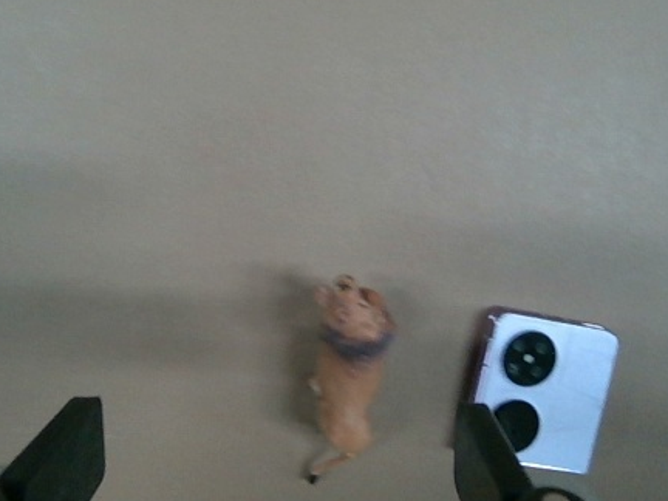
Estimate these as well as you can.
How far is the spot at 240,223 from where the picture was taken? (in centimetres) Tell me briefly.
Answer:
Along the camera's viewing axis, the spot at 240,223 is 32.0 centimetres out.
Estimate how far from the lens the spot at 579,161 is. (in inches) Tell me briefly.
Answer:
Along the camera's viewing axis, the spot at 579,161 is 13.2 inches out.
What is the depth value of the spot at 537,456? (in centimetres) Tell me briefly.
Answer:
The spot at 537,456 has a depth from the camera of 34.4 centimetres.
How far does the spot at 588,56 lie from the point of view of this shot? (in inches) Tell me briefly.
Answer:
From the viewpoint of this photo, the spot at 588,56 is 12.8 inches away.
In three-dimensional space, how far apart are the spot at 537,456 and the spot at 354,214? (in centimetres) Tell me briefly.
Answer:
The estimated distance from the spot at 354,214 to the spot at 537,456 is 17.0 centimetres.
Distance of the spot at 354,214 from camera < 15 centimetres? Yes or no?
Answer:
no
